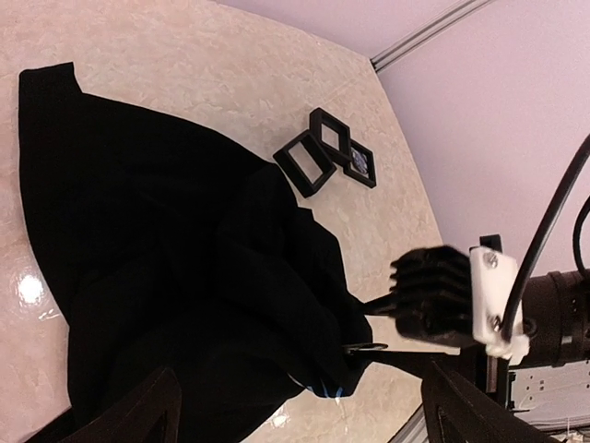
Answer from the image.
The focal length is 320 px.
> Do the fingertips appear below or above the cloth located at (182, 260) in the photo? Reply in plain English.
The fingertips appear below the cloth located at (182, 260) in the photo.
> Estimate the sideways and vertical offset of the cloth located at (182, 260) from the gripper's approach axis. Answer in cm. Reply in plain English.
Shift 9.4 centimeters to the left and 5.4 centimeters down.
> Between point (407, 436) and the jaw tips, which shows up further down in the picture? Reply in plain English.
In the picture, point (407, 436) appears further down.
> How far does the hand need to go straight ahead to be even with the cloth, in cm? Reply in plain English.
15.8 centimeters along the approach axis.
